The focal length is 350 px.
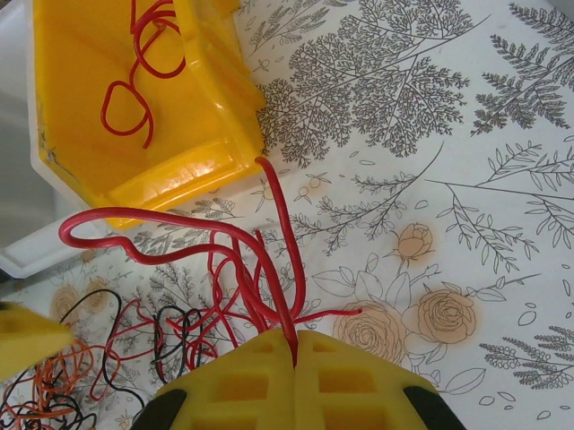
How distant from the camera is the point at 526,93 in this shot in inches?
6.74

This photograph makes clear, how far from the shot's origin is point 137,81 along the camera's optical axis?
29.0cm

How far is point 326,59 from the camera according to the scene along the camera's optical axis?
0.224m

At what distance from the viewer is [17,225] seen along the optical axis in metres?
0.281

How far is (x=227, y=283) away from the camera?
0.230 metres

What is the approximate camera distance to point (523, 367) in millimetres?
155

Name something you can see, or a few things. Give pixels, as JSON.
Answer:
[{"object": "loose red wire", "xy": [134, 87]}, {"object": "red strand", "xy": [297, 269]}]

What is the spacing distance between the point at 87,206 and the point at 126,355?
0.381 ft

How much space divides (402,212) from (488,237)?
0.140ft

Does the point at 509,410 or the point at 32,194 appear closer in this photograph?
the point at 509,410

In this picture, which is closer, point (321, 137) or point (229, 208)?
point (321, 137)

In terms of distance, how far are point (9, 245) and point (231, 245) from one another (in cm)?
17.9

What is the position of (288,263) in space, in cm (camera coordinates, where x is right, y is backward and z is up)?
(-0.1, -21.3, -3.0)

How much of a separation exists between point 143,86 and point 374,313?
0.820ft

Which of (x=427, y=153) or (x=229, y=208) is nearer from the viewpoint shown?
(x=427, y=153)

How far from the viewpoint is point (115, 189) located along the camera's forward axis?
220 mm

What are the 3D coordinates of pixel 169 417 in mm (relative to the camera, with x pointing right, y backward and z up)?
(-19, -55, -32)

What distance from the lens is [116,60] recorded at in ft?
0.921
